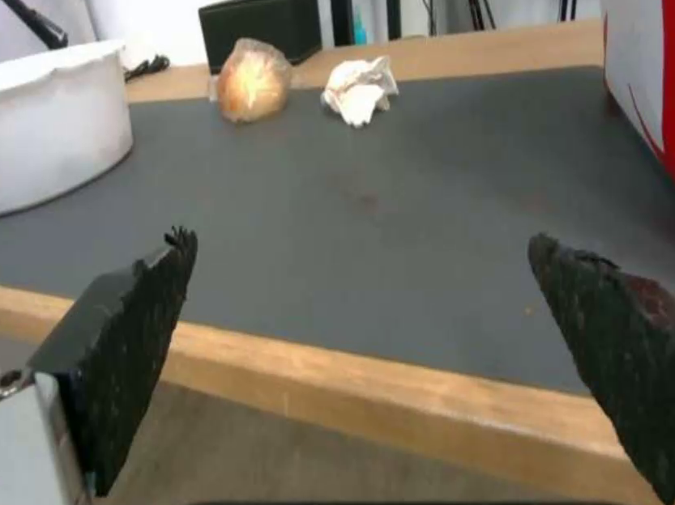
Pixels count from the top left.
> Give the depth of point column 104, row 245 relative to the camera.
0.320 m
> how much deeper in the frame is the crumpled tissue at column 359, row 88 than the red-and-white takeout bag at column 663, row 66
0.237 m
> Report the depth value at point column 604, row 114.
0.358 m
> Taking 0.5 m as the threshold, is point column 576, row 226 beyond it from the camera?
no
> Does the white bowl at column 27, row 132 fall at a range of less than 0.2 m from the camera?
no
